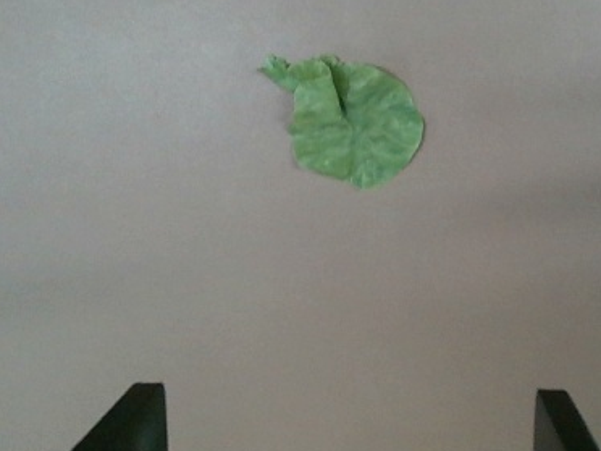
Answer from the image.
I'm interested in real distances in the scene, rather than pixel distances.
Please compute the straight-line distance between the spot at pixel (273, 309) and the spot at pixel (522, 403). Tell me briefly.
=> Roughly 25.0 cm in a straight line.
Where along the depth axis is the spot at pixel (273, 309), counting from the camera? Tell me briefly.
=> Looks like 59.2 cm.
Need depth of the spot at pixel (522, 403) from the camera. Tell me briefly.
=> Approximately 57.8 cm.
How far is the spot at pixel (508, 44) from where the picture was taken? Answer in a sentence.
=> It's roughly 50.3 cm from the lens.
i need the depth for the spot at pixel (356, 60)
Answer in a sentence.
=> Its depth is about 52.7 cm.
